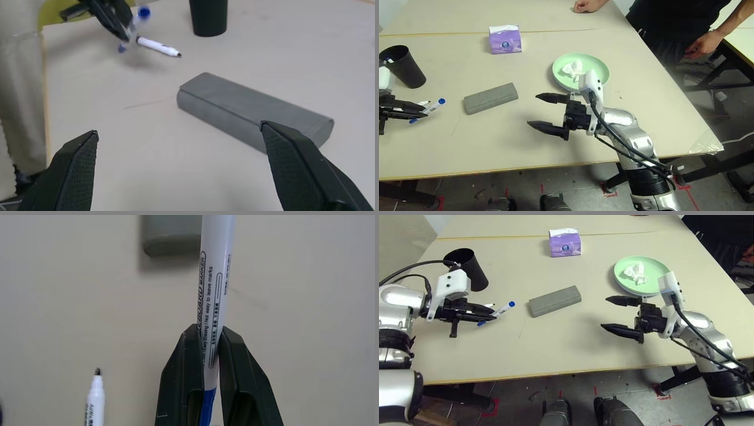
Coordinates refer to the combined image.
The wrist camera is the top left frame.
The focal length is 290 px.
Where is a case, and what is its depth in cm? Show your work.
Location: (252, 111)
Endpoints: (243, 142), (262, 92)
Apparent size = √((262 - 243)² + (142 - 92)²) = 53 px
True size ≈ 5.7 cm
Depth = focal length × true size / apparent size = 290 × 5.7 / 53 = 31.2 cm
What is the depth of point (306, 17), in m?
0.514
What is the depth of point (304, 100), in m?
0.330
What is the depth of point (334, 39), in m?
0.437
